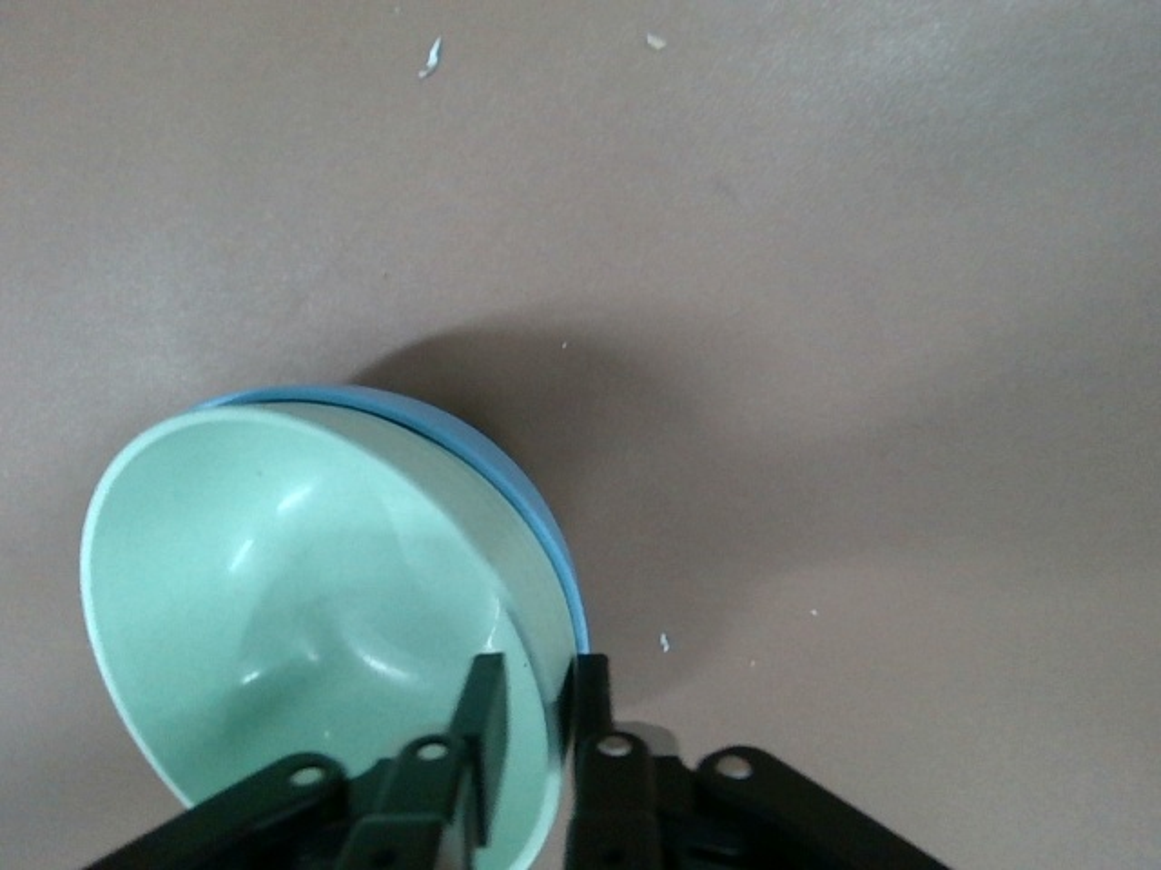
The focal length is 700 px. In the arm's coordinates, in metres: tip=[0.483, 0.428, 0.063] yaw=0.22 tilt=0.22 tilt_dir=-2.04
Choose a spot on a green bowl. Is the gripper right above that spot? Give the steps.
Green bowl: pixel (300, 571)
Where the gripper would land: (577, 569)
Offset right in the image ≈ -0.083 m
Offset up in the image ≈ 0.005 m
Image right, in the arm's axes = (cos(yaw), sin(yaw)) = (cos(0.22), sin(0.22)) = (0.976, 0.218)
Image up, in the arm's axes = (-sin(yaw), cos(yaw)) = (-0.218, 0.976)
Move = offset right × image right + offset up × image up = -0.083 × (0.976, 0.218) + 0.005 × (-0.218, 0.976) = (-0.082, -0.013) m
Goal = tip + move = (0.483, 0.428) + (-0.082, -0.013) = (0.401, 0.415) m
Distance to move = √((-0.082)² + (-0.013)²) = 0.083 m
Lined up (within 0.02 m)? 0.083 ≥ 0.02, so no
